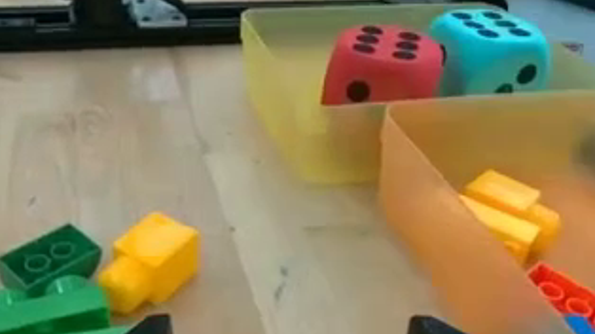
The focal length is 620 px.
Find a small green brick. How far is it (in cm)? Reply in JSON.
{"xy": [59, 255], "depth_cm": 34.3}
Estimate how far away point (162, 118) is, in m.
0.504
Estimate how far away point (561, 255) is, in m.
0.397
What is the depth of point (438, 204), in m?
0.342
